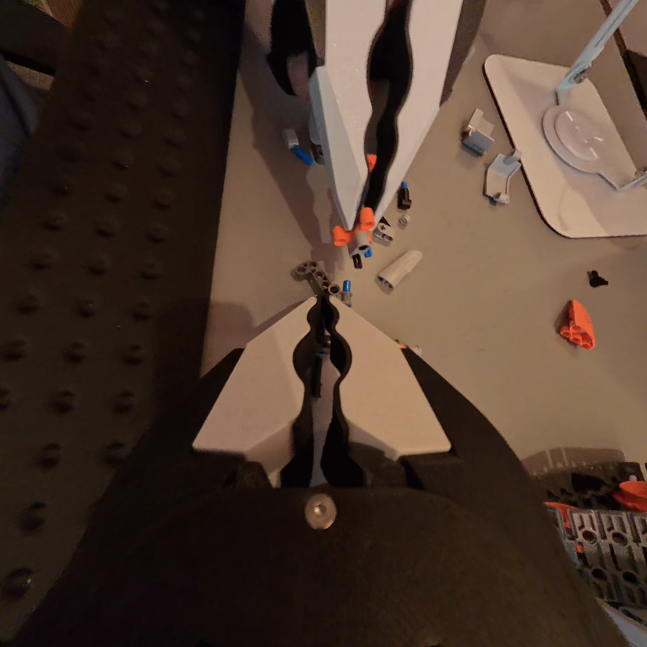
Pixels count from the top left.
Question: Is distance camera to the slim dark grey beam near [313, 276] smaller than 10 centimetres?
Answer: no

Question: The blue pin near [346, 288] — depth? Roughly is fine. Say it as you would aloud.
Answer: eighteen centimetres

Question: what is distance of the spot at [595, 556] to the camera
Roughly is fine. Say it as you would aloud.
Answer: thirteen centimetres

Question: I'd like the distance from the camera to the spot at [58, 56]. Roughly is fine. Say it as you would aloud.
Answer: thirty-four centimetres

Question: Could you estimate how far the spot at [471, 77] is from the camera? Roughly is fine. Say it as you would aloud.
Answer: twenty-nine centimetres

